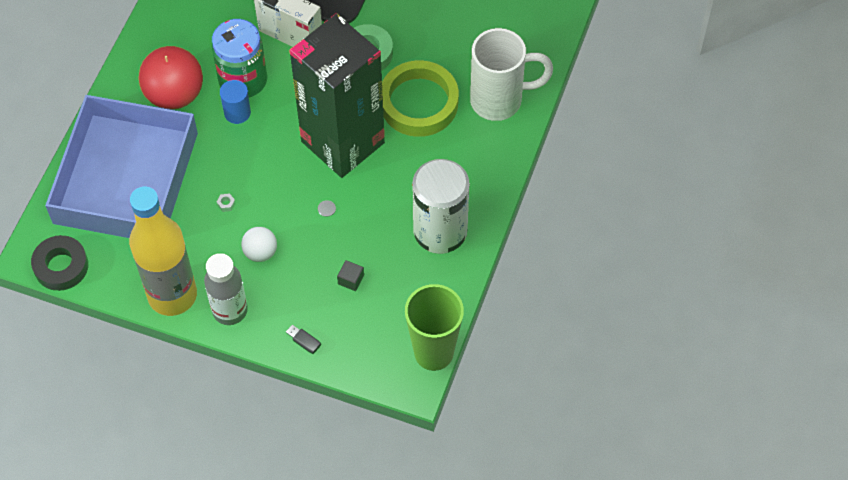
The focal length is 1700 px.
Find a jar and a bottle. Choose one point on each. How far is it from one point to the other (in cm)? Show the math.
Jar: pixel (239, 55), depth ≈ 209.2 cm
Bottle: pixel (225, 290), depth ≈ 195.0 cm
Difference across the image ≈ 28.5 cm
Depth difference = 209.2 − 195.0 = 14.2 cm
Distance = √(difference across the image² + depth difference²) = √(28.5² + 14.2²) = 31.8 cm
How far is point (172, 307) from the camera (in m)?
2.011
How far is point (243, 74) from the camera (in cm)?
212.2
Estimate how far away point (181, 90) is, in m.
2.117
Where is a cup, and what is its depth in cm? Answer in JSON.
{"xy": [434, 318], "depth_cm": 197.9}
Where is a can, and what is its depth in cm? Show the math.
Pixel: (440, 206)
Opposite edges: (413, 206), (467, 206)
Span in pixels = 467 − 413 = 54 px
Physical span ≈ 6.3 cm
Depth = focal length × physical span / span in pixels = 1700 × 6.3 / 54 = 198.3 cm
